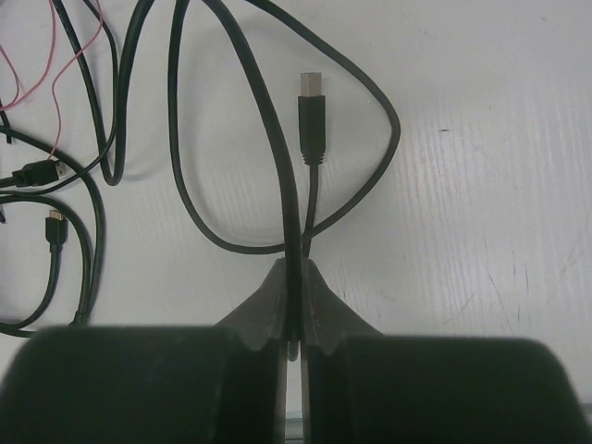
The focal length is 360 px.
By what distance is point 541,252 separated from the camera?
217 millimetres

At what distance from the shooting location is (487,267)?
224 mm

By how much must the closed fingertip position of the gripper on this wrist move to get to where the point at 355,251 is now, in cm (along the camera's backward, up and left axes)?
(-9.1, -0.3, -3.8)

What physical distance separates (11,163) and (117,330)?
34.6 cm

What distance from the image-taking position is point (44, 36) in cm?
27.5

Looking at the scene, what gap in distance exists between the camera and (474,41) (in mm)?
212

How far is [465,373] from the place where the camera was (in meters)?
0.031

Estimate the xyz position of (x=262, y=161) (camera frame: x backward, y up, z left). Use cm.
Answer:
(-25.6, 4.2, 2.8)

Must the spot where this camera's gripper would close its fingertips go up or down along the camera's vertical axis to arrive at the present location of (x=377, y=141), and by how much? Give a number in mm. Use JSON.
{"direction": "up", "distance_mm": 67}

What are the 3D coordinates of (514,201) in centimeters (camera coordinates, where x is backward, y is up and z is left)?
(-21.6, 1.1, -12.8)

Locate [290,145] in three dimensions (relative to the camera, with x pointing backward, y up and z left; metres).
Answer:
(-0.240, 0.049, 0.007)

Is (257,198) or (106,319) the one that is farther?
(106,319)

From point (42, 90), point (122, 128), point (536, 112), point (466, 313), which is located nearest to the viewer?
point (536, 112)

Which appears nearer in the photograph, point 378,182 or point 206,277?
point 378,182

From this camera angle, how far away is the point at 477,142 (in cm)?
21.6

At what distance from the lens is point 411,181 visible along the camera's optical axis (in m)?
0.226

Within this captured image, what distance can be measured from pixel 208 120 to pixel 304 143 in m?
0.080

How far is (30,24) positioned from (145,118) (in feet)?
0.388

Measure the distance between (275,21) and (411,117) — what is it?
0.107 meters

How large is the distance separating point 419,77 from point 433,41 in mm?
22

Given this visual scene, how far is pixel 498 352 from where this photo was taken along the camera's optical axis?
32 mm

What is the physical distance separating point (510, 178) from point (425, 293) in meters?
0.087

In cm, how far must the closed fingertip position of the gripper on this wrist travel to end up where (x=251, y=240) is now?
12.0

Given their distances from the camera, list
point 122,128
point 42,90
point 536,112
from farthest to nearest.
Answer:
point 42,90, point 122,128, point 536,112

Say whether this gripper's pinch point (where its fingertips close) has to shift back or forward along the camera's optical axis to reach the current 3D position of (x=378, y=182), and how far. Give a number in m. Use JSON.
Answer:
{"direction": "forward", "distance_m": 0.081}

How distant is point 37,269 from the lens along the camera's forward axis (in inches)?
11.88

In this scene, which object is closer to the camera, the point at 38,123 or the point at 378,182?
the point at 378,182
